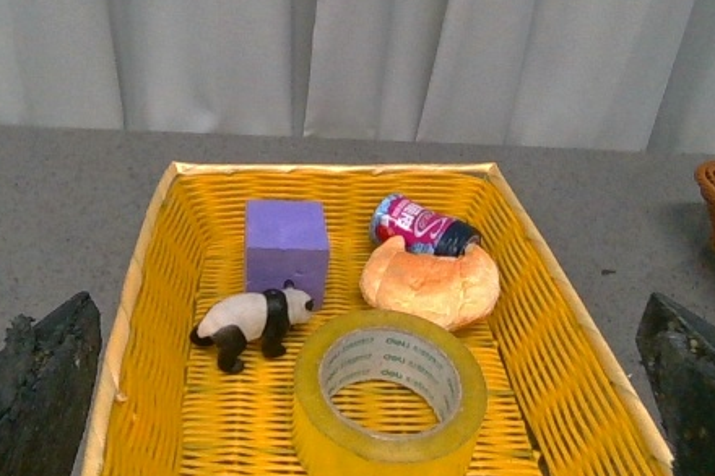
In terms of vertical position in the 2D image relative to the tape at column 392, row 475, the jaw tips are further up.
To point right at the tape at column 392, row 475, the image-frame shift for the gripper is down.
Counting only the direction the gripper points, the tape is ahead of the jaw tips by 14.0 cm.
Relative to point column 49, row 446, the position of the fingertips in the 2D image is higher.
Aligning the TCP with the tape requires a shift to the right.
